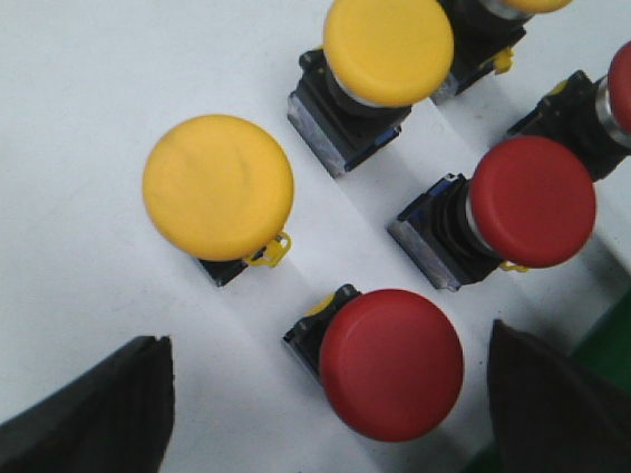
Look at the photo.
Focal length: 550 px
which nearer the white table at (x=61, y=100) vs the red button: The red button.
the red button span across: 38 millimetres.
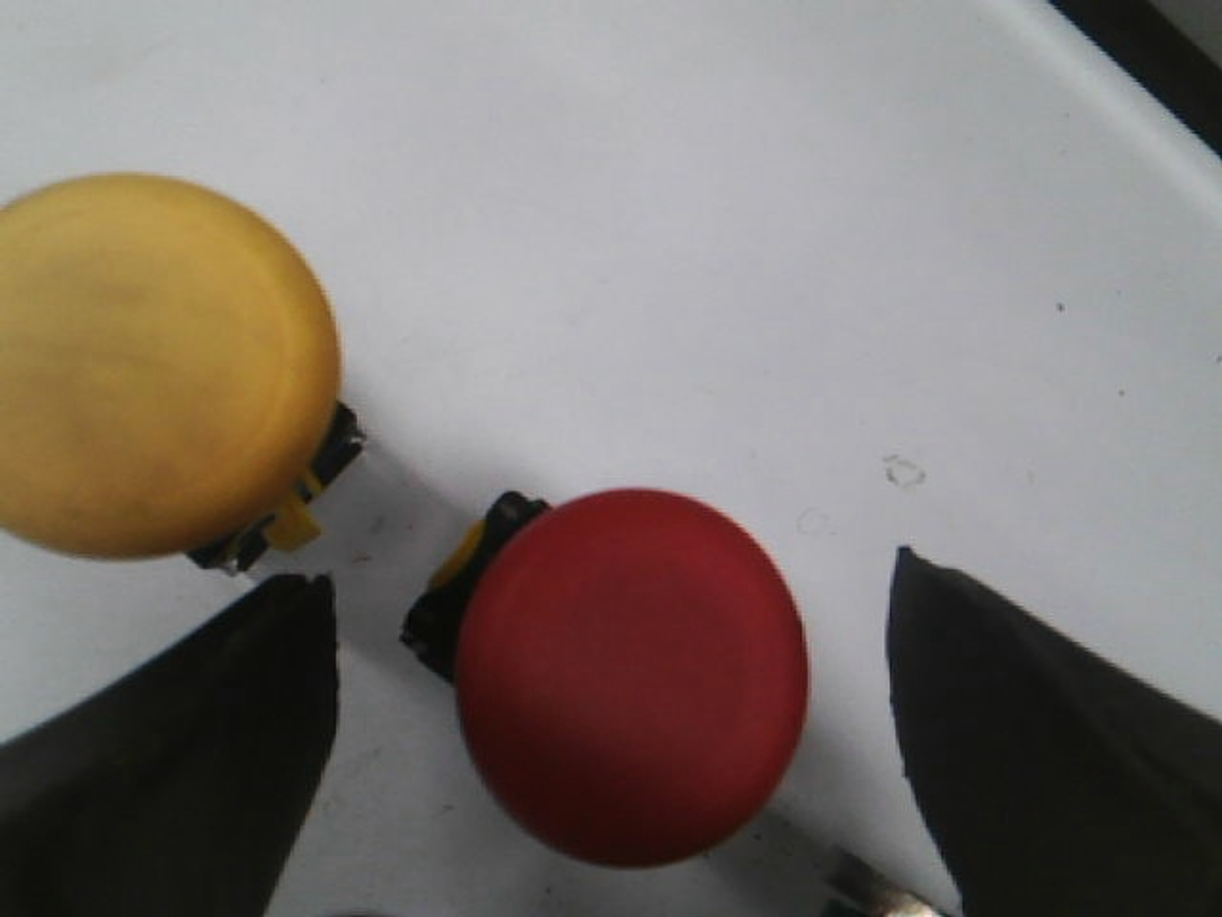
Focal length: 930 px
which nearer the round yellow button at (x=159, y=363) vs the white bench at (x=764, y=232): The round yellow button.
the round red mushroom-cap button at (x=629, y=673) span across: 38 millimetres.
